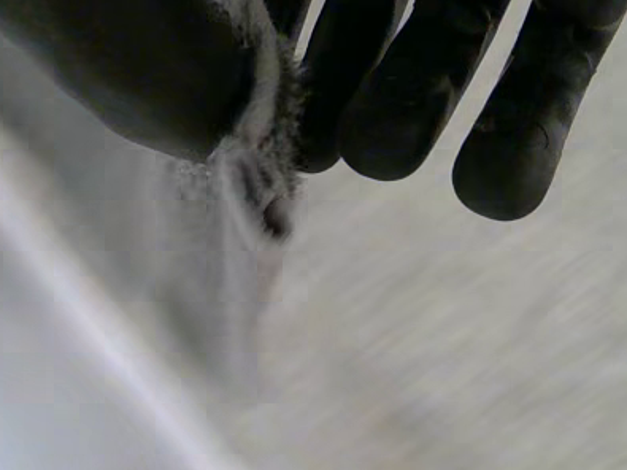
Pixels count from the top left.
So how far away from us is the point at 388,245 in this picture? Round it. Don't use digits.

Fifty-six centimetres.

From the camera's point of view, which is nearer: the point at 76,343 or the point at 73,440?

The point at 73,440.

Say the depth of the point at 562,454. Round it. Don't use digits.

Fifty-two centimetres.

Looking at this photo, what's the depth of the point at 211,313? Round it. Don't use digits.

Sixty-one centimetres.

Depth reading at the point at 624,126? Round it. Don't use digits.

Fifty centimetres.

